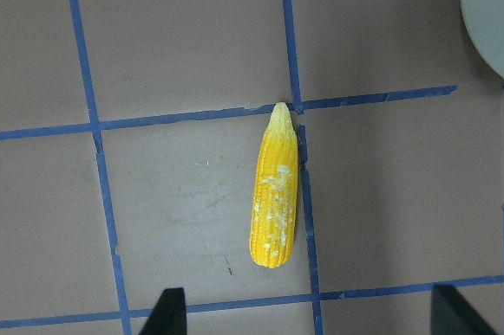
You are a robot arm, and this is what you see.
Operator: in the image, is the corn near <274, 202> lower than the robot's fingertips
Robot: No.
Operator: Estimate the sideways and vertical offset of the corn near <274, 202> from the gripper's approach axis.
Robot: Move the gripper 1.2 cm to the left and 2.9 cm down.
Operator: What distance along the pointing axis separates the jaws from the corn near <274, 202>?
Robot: 28.0 cm in the pointing direction.
